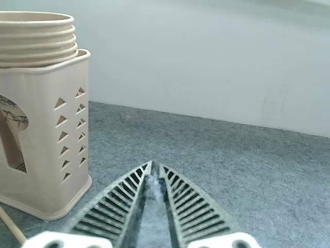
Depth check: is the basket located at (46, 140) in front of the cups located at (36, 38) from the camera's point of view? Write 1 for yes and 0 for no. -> 0
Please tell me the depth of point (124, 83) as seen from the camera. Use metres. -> Roughly 0.459 metres.
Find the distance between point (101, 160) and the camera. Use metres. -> Roughly 0.325 metres.
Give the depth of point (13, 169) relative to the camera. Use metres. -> Estimated at 0.214 metres.
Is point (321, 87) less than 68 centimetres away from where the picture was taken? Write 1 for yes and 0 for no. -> 1
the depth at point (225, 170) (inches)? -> 13.6 inches or so.
